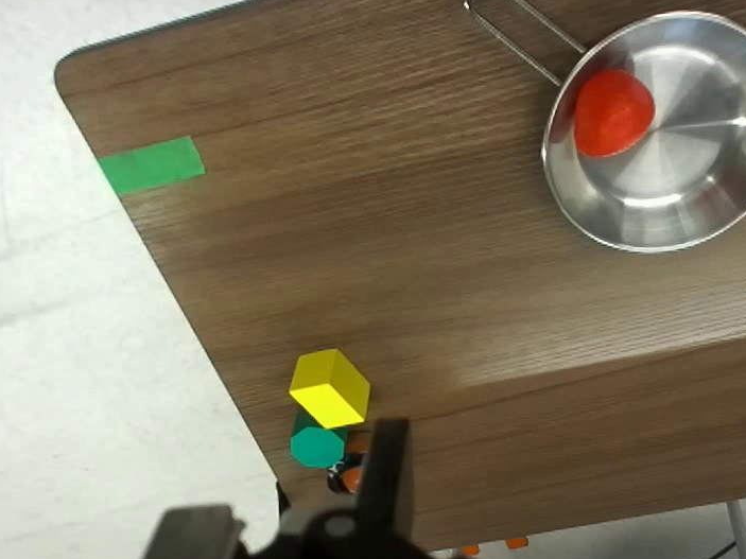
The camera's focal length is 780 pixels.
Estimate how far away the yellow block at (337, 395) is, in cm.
54.3
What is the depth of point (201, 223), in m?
0.48
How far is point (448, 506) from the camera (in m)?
0.63
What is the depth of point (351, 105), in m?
0.44
